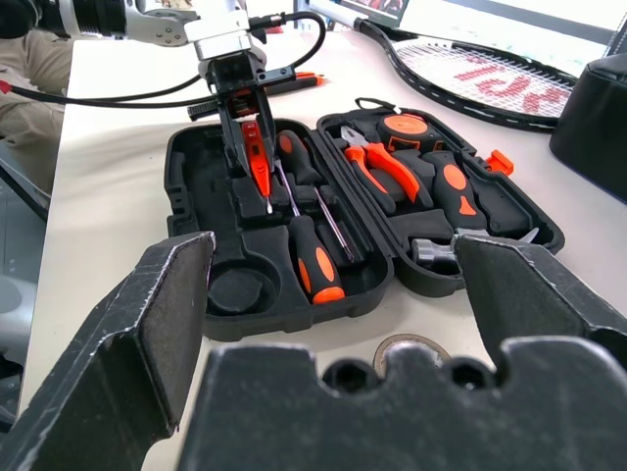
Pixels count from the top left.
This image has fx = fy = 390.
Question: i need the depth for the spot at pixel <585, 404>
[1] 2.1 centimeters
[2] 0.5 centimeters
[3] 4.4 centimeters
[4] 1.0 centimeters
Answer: 3

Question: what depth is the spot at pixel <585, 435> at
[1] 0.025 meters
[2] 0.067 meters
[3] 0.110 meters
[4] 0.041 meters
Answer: 4

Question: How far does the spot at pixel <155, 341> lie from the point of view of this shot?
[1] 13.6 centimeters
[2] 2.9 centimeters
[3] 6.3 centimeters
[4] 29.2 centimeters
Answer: 3

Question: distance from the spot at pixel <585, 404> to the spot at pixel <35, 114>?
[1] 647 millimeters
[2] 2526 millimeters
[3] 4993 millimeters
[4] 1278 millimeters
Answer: 4

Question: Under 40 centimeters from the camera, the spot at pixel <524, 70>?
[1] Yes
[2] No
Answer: 2

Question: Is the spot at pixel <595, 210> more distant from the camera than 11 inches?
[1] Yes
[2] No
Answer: 1

